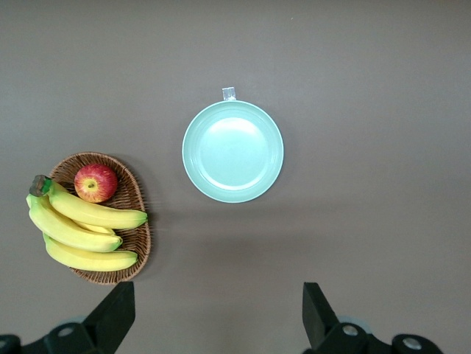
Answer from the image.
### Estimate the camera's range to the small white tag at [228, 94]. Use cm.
56.3 cm, roughly.

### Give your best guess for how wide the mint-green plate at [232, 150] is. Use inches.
I'd estimate 7.8 in.

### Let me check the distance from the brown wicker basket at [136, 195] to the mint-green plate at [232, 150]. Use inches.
About 8.4 in.

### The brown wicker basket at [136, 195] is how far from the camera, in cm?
57.2 cm, roughly.

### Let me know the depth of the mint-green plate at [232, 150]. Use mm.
Close to 569 mm.

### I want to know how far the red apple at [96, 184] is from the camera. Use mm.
Estimated at 533 mm.

